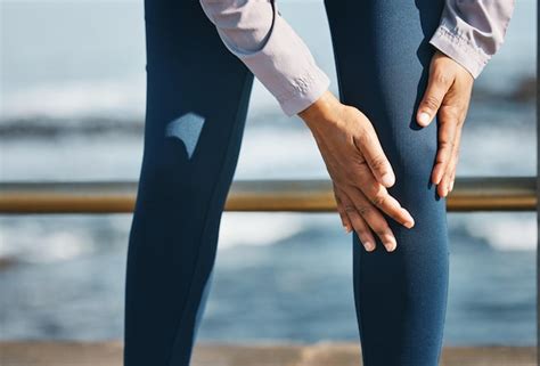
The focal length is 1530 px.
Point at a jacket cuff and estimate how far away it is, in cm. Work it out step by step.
Location: (459, 49)
Edge pixels: (435, 31), (483, 67)
Apparent size = sqrt((483 - 435)^2 + (67 - 31)^2) = 60 px
Actual size ≈ 7.5 cm
Depth = focal length * actual size / apparent size = 1530 * 7.5 / 60 = 191.2 cm
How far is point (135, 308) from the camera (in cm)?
210.2
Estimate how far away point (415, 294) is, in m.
1.933
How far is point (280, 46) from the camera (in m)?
1.887
